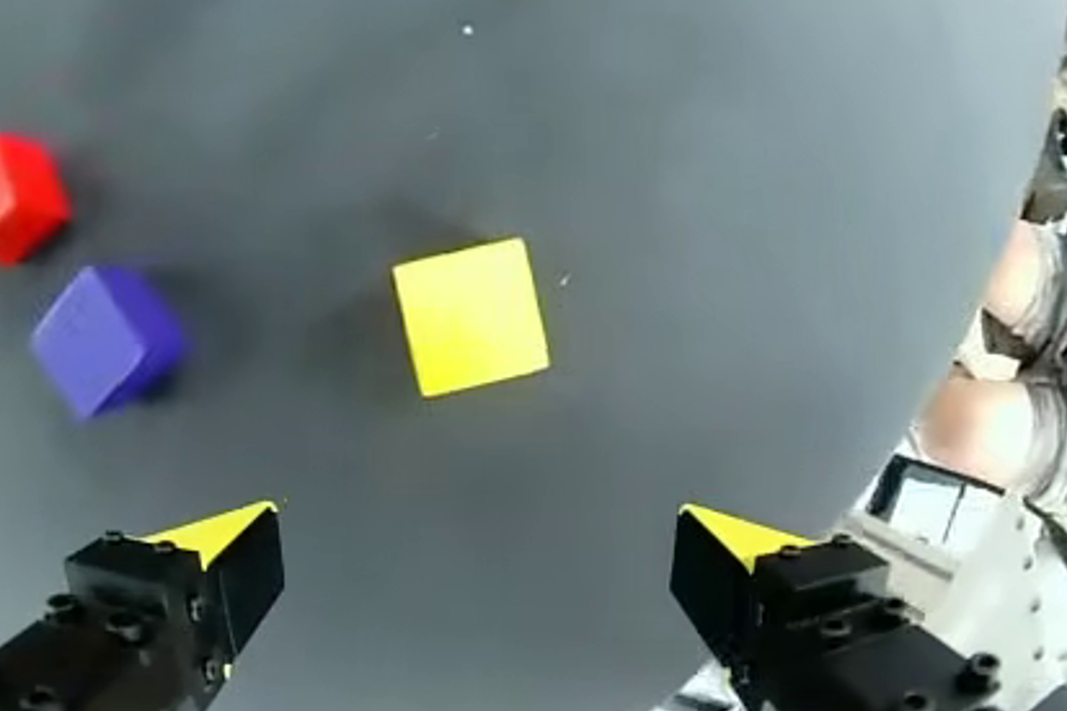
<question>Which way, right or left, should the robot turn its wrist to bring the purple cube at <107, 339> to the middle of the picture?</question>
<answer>left</answer>
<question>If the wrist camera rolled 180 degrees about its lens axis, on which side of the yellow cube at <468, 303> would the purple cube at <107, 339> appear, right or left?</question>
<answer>right</answer>
